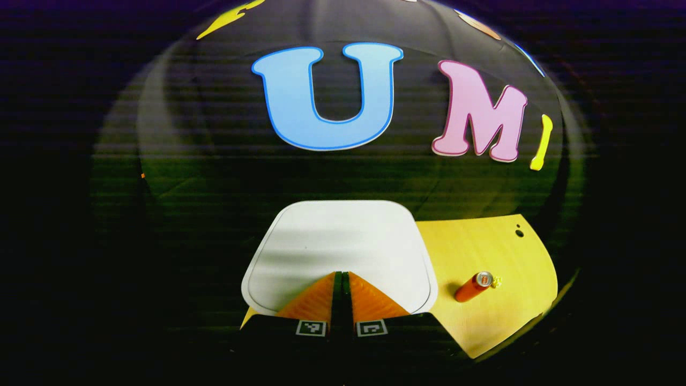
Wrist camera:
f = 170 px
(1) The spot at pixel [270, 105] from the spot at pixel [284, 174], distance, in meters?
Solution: 0.207 meters
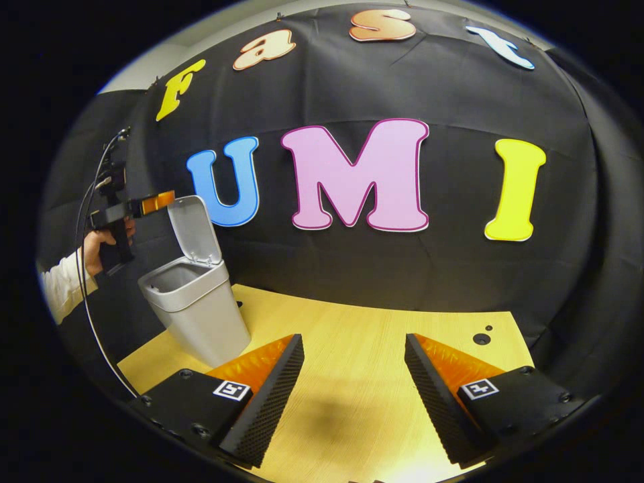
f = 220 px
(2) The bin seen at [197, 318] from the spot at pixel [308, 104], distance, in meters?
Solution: 0.636 meters
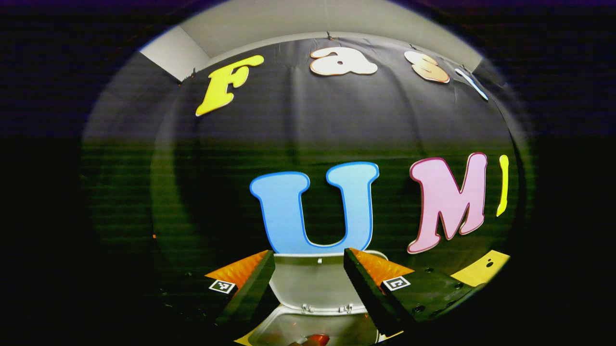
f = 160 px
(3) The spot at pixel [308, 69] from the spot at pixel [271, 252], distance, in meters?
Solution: 0.557 meters
